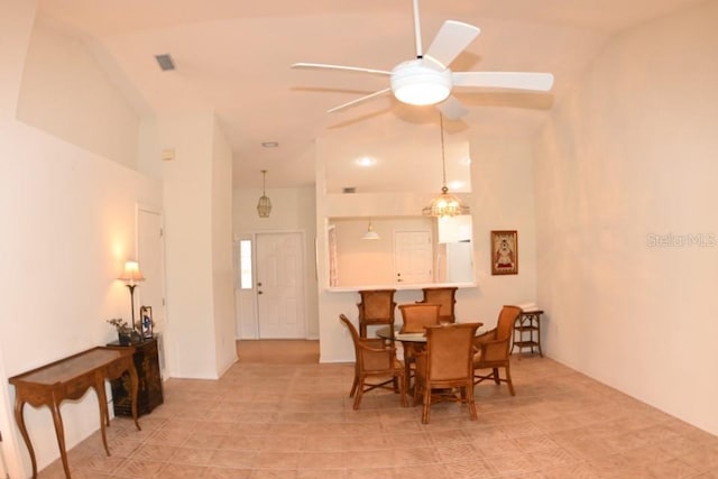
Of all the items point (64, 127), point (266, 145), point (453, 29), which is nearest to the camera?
point (453, 29)

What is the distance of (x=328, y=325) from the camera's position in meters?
5.85

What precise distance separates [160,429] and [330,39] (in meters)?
3.81

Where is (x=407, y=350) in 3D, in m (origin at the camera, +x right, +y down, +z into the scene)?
(0.48, 1.09, 4.14)

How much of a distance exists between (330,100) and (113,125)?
239 centimetres

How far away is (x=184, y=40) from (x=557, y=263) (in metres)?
4.97

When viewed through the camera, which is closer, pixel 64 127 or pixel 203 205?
pixel 64 127

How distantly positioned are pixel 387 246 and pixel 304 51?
5.18 meters

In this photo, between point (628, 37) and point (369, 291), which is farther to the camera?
point (369, 291)

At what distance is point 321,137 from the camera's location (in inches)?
232

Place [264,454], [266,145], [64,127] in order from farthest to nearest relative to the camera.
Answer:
1. [266,145]
2. [64,127]
3. [264,454]

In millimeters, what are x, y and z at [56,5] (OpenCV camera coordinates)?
(-2373, -1840, 3305)

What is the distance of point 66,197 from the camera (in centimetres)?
343

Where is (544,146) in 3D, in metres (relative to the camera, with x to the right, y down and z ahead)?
(2.51, -1.26, 5.69)

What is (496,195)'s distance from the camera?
605 centimetres

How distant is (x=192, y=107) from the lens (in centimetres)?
499

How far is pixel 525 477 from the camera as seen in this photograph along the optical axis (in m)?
2.79

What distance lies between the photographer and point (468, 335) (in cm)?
357

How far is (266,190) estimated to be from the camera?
7.88 m

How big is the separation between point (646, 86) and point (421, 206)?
2942 millimetres

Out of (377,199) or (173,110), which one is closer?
(173,110)

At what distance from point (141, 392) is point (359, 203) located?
11.5 feet

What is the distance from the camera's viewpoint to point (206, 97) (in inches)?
189
